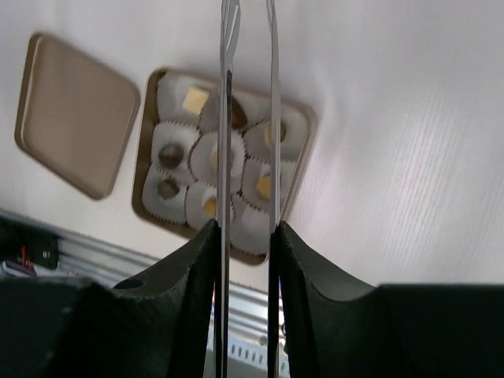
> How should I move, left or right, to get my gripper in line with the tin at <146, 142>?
I'm going with left.
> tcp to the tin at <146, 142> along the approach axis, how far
Something like 198 millimeters.
